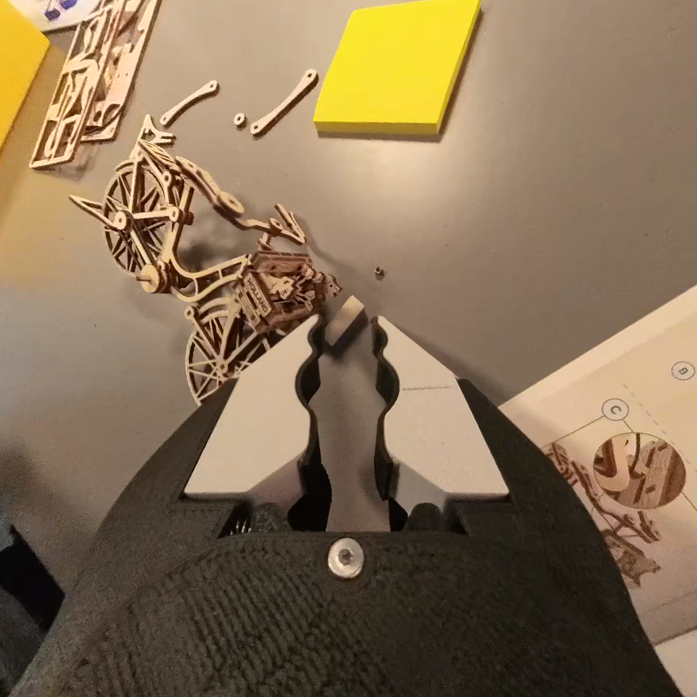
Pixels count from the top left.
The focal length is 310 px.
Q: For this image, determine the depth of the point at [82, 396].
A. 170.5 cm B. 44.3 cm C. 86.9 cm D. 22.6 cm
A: D. 22.6 cm
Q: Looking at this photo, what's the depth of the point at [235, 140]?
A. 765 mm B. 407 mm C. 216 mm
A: C. 216 mm
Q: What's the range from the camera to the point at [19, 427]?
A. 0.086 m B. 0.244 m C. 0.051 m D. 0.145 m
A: B. 0.244 m
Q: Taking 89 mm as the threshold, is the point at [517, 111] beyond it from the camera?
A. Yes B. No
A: A. Yes
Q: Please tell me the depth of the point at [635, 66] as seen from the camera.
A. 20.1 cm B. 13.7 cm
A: B. 13.7 cm
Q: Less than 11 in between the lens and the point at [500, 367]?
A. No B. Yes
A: B. Yes
